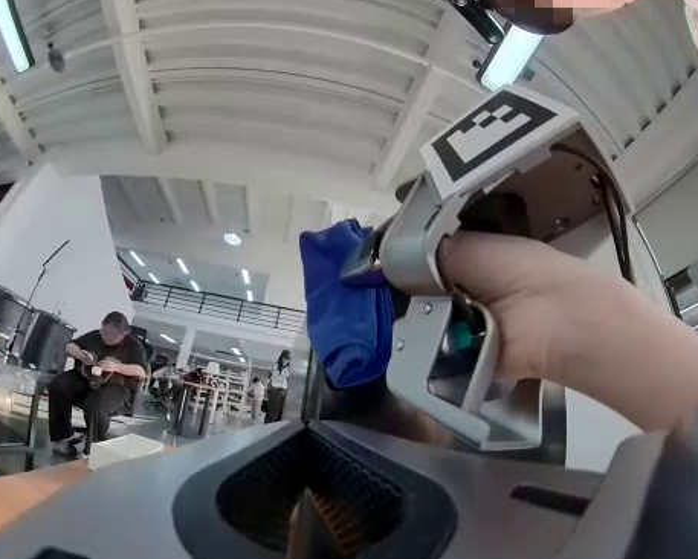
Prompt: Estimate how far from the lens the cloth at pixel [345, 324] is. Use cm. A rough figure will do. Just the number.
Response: 18

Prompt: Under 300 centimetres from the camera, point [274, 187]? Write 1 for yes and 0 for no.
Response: 1

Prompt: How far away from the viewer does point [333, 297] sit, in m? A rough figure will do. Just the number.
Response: 0.19

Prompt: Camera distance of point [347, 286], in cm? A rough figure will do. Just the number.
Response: 19

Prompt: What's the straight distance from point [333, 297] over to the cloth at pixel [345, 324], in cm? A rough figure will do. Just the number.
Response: 3

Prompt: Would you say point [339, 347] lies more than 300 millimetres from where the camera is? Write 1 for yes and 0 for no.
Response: 0

